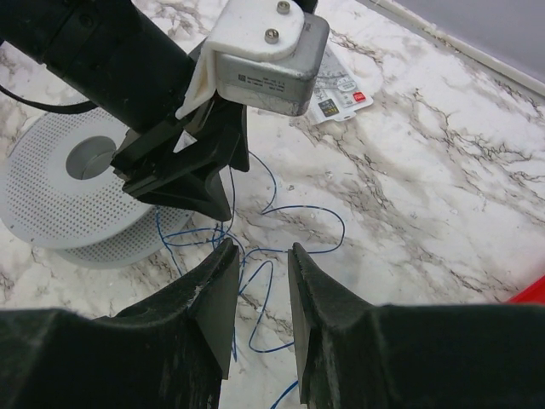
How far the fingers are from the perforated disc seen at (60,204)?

Distance is 26.2 centimetres.

